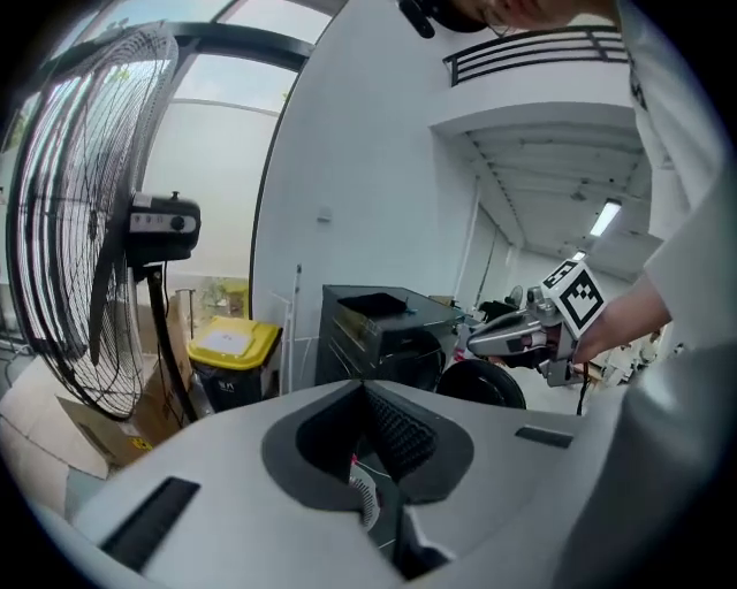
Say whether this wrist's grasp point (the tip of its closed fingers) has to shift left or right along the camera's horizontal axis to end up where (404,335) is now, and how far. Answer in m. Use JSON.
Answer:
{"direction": "right", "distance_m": 0.108}

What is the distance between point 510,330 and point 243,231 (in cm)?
132.9

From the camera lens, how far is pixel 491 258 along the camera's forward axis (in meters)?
3.38

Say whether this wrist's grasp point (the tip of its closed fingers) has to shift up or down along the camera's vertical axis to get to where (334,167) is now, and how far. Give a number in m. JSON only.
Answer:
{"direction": "up", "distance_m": 0.839}

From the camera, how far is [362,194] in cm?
106.6

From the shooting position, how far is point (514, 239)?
3.94 meters

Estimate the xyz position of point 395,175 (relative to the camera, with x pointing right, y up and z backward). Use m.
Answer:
(0.208, 0.920, -1.149)

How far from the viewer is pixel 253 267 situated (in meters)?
0.85

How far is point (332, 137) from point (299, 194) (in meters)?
0.42

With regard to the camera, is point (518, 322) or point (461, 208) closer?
point (518, 322)

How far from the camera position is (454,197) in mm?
1638

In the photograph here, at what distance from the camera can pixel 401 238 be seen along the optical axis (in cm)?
138.7

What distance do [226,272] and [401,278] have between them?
1365 millimetres

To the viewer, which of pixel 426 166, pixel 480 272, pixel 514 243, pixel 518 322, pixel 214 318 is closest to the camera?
pixel 518 322

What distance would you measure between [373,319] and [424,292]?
55.58 inches

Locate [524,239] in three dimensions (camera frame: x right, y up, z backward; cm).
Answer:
(478.8, 174.7, -411.7)

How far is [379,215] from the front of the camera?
1196 millimetres

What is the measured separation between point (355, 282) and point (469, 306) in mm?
3109

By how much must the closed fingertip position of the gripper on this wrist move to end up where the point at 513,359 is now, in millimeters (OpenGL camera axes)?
(213, -43, -101)

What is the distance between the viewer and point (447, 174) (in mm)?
1463

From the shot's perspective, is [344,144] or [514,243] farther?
[514,243]

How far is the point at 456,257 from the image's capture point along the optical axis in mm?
2017

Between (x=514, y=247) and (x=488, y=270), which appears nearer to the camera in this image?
(x=488, y=270)

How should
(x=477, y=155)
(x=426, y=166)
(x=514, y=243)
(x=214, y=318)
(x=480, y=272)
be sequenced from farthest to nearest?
(x=514, y=243)
(x=480, y=272)
(x=477, y=155)
(x=426, y=166)
(x=214, y=318)

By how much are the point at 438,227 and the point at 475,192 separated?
1004 millimetres

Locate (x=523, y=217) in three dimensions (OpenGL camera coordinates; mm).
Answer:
(3437, 1749, -2890)

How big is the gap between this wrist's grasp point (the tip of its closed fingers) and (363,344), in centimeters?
46.9
